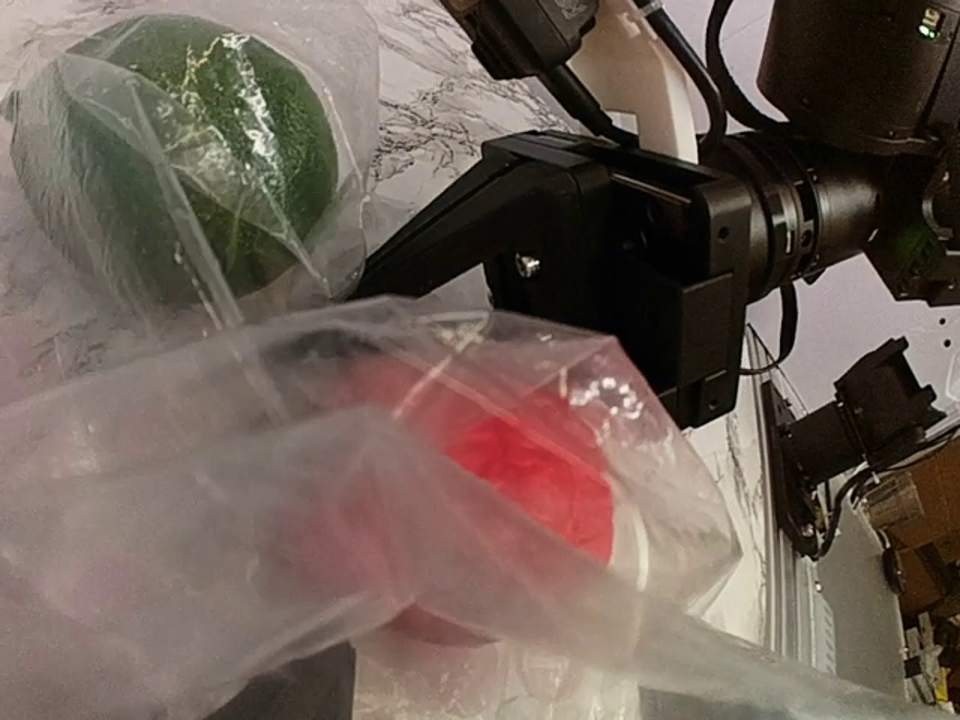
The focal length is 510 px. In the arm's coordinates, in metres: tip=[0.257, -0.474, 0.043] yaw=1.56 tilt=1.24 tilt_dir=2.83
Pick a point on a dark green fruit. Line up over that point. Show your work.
Dark green fruit: pixel (171, 134)
Spot straight below the gripper: (422, 646)
Error right in the picture: about -0.102 m
Error up in the picture: about 0.086 m
Picture right, in the arm's axes = (cos(yaw), sin(yaw)) = (cos(1.56), sin(1.56)) = (0.011, 1.000)
Picture up, in the arm's axes = (-sin(yaw), cos(yaw)) = (-1.000, 0.011)
Move = error right * picture right + error up * picture up = -0.102 * (0.011, 1.000) + 0.086 * (-1.000, 0.011) = (-0.087, -0.101) m
Target = tip + move = (0.257, -0.474) + (-0.087, -0.101) = (0.170, -0.575) m
Distance to move = sqrt((-0.087)^2 + (-0.101)^2) = 0.133 m
Lined up already (within 0.02 m)? 0.133 >= 0.02, so no
